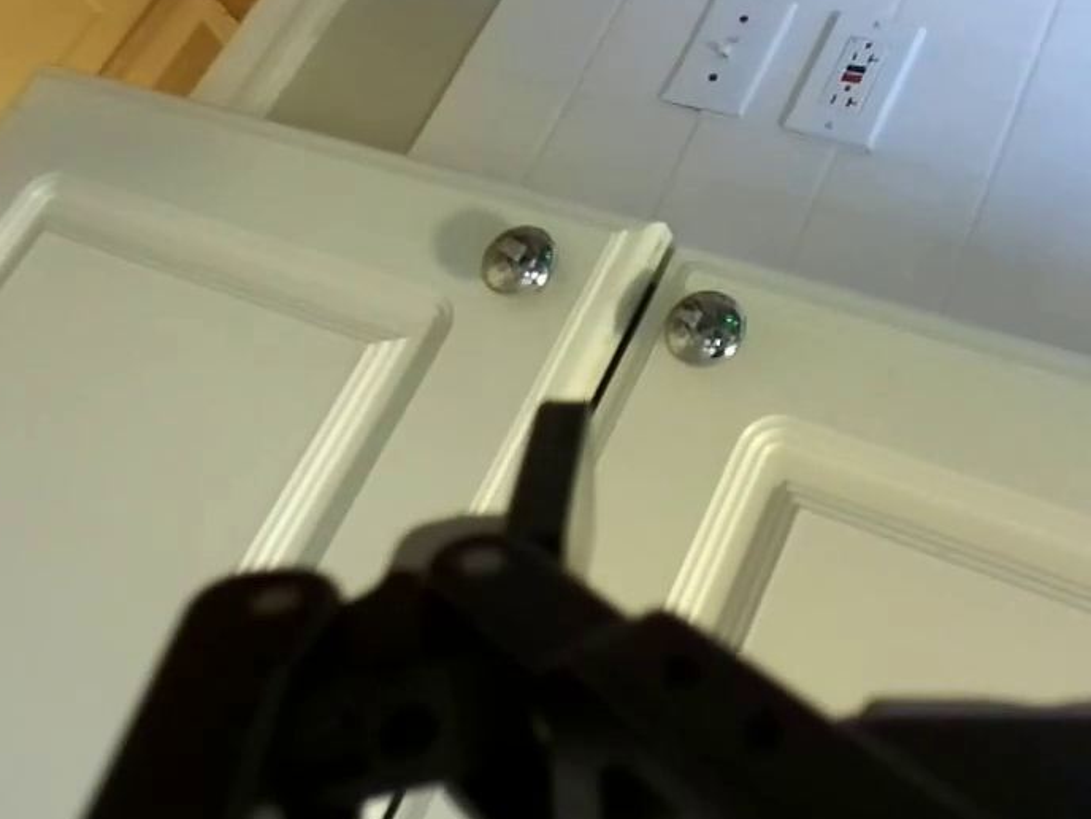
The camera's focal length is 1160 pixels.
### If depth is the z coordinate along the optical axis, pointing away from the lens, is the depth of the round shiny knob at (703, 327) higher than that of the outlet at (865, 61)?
no

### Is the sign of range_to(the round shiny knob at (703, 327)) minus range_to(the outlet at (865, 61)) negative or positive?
negative

